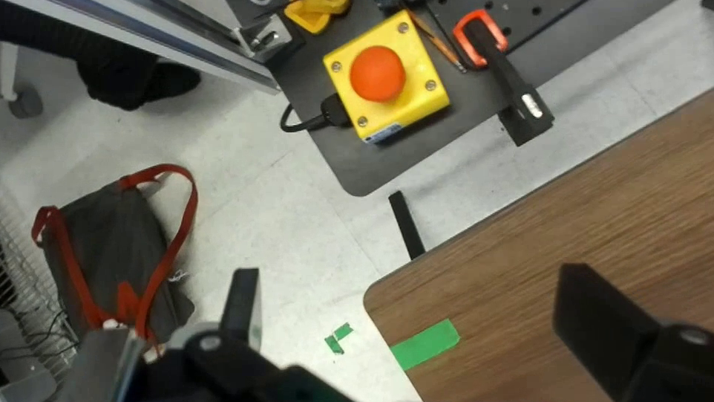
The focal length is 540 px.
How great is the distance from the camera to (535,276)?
1.558ft

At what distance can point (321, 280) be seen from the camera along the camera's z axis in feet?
4.195

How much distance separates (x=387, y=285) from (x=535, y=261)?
5.07 inches

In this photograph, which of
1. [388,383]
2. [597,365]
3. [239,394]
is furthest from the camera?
[388,383]

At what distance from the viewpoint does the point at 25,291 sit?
136.5cm

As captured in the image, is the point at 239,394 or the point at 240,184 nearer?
the point at 239,394

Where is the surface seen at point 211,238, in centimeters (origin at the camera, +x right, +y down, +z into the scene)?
(-36.3, 9.4, 132.5)

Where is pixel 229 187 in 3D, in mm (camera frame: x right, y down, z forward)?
(-310, -32, 1307)

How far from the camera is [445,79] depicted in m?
0.469

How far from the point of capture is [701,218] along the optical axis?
450 mm

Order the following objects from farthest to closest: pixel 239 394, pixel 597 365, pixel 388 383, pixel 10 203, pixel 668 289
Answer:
1. pixel 10 203
2. pixel 388 383
3. pixel 668 289
4. pixel 597 365
5. pixel 239 394

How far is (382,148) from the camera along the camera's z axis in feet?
1.603

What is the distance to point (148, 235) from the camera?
121.9cm

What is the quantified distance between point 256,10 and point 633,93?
2.940ft

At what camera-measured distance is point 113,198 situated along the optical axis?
3.983ft

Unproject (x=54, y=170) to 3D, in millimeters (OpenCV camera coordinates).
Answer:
(-811, -82, 1409)

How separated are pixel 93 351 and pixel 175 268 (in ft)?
4.333

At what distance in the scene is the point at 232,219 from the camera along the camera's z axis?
1.310 meters

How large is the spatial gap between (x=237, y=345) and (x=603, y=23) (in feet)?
1.425

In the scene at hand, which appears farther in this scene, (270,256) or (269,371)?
(270,256)

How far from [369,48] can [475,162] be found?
2.720ft

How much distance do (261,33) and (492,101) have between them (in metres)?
0.210

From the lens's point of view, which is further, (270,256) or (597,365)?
(270,256)
